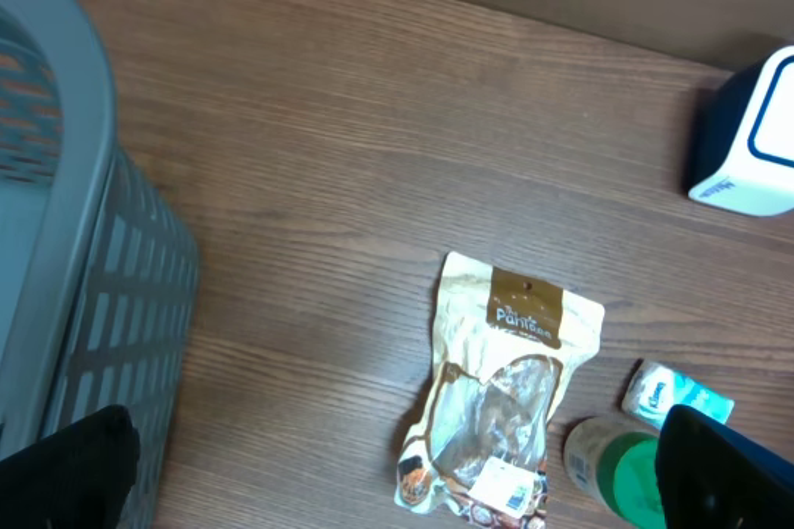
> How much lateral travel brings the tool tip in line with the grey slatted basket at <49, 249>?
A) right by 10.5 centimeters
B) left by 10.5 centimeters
B) left by 10.5 centimeters
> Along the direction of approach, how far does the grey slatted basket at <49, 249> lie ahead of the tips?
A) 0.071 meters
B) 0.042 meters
A) 0.071 meters
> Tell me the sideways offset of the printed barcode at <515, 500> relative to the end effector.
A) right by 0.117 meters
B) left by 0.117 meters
A) right by 0.117 meters
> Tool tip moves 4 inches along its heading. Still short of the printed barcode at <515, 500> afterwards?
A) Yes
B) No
A) Yes
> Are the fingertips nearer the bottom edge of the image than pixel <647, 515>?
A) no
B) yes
A) no
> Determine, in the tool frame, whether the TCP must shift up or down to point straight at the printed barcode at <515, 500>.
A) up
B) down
B) down
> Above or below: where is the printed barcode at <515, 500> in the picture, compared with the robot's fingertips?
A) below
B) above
A) below
